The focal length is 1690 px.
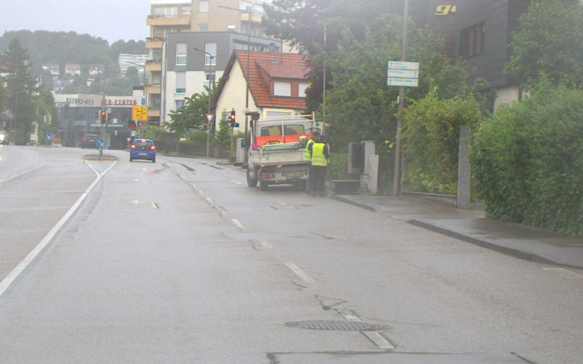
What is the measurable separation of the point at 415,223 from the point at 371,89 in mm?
19845

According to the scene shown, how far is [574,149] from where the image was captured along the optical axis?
1062 inches

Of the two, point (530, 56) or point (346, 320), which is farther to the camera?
point (530, 56)

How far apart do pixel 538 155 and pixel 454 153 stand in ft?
37.4

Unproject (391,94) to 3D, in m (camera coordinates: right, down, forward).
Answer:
(2.94, -2.57, 50.10)

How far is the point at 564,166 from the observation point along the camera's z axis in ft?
89.5

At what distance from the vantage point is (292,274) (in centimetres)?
1956

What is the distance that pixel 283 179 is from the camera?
2011 inches

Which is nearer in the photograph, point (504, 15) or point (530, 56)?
point (530, 56)

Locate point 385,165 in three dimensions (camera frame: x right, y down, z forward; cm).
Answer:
(274, -47, 4950)

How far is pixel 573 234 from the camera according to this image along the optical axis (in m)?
27.3

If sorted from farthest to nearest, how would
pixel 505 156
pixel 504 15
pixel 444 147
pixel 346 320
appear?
pixel 504 15 > pixel 444 147 > pixel 505 156 > pixel 346 320

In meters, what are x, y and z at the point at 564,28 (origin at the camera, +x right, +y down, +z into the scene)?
(4.94, -2.77, 30.90)

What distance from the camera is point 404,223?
102ft

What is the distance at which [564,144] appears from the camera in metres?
27.2

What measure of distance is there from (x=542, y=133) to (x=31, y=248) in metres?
9.17

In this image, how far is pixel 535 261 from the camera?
2218 cm

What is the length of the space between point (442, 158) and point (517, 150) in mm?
12110

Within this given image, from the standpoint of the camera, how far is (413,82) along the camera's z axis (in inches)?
1761

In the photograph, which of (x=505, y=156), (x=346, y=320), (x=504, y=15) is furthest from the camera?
(x=504, y=15)

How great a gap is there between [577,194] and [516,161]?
2.67 m

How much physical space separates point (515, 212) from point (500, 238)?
21.0 ft

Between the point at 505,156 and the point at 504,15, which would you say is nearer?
the point at 505,156
